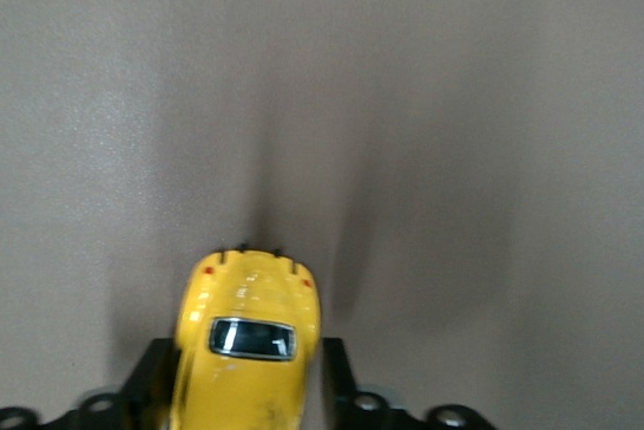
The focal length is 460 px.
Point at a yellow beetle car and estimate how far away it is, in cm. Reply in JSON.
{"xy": [244, 354], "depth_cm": 13.5}
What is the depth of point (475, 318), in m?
0.17
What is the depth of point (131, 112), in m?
0.15
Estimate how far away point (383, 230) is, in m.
0.17
